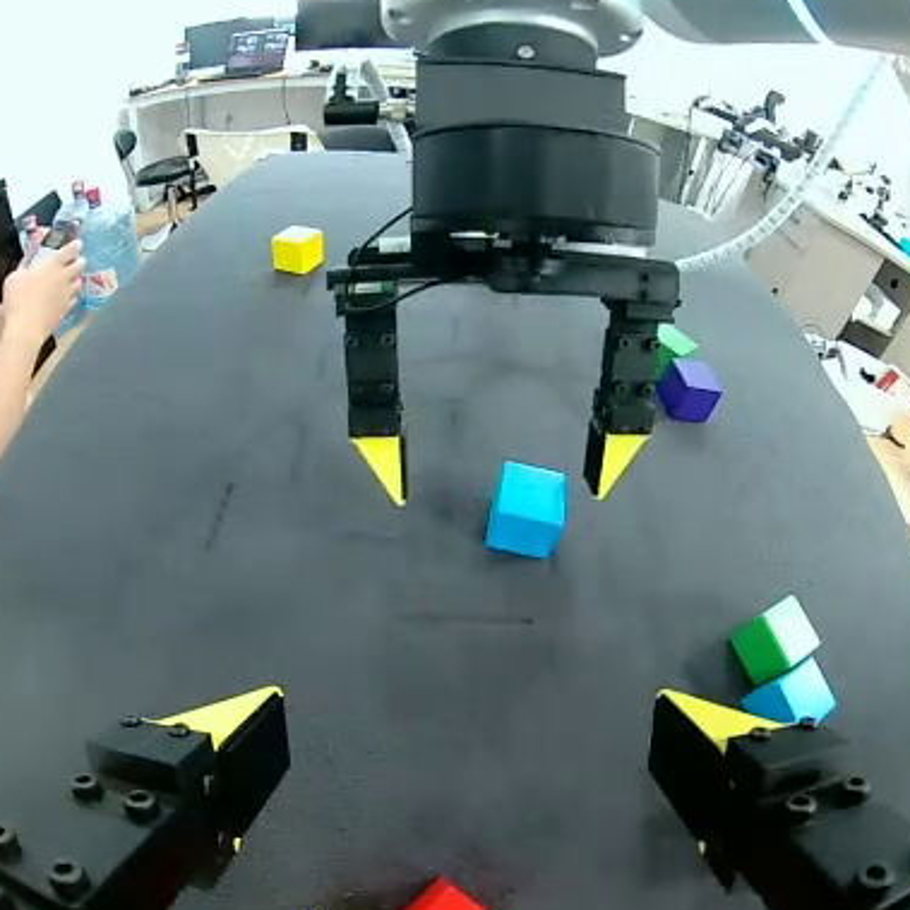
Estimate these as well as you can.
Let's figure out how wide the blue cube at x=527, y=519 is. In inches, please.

1.3 inches

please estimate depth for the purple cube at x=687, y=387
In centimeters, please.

29.6 centimeters

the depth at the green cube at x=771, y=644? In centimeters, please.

20.3 centimeters

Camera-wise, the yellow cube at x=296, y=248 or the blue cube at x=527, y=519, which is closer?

the blue cube

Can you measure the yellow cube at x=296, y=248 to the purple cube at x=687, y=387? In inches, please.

12.1 inches

